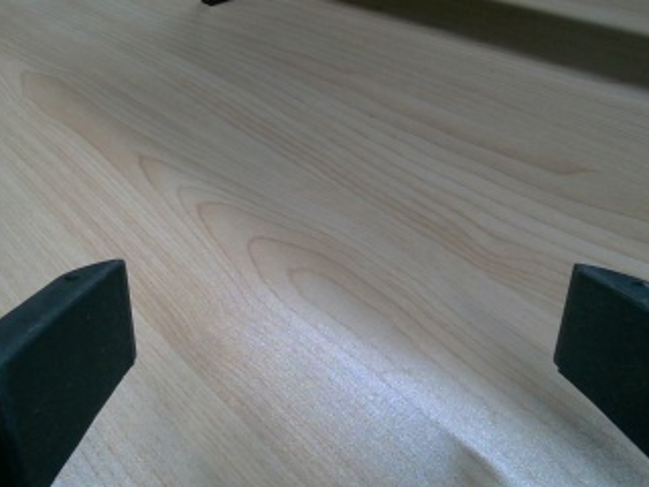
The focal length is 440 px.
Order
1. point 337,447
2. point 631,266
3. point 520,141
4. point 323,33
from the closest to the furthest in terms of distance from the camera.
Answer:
point 337,447, point 631,266, point 520,141, point 323,33

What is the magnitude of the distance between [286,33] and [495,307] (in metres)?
0.239

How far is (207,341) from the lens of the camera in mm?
138

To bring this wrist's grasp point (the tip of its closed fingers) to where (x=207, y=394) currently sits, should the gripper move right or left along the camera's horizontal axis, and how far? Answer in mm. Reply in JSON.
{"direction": "left", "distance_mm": 37}

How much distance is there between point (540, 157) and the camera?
8.56 inches

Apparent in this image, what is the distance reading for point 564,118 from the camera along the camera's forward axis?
0.813 feet

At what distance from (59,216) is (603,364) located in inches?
7.26

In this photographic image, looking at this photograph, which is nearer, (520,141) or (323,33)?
(520,141)

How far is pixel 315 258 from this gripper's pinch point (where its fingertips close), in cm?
5.2

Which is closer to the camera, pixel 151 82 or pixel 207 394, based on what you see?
pixel 207 394

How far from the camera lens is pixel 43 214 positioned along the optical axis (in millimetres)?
173

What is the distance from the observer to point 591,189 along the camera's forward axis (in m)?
0.202

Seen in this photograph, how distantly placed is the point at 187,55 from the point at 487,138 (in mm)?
187

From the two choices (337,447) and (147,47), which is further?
(147,47)

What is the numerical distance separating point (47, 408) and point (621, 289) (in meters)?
0.093

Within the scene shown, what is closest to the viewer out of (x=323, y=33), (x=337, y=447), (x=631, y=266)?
(x=337, y=447)

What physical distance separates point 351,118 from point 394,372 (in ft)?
0.466

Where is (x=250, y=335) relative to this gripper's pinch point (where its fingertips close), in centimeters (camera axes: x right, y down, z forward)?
(-2.7, 2.3, 2.8)

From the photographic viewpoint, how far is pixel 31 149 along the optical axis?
20.2 centimetres

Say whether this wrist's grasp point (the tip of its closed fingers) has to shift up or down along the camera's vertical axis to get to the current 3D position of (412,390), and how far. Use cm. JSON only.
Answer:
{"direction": "down", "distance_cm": 3.7}

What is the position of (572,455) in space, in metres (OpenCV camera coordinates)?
(0.067, 0.058, 0.122)

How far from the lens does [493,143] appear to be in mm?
224

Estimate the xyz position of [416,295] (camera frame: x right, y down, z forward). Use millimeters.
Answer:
(32, 18, 156)

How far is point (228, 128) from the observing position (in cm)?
21.9

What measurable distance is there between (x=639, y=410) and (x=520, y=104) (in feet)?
0.720

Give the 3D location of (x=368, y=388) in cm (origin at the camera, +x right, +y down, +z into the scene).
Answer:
(1.3, 4.3, 13.1)

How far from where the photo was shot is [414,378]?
13.5cm
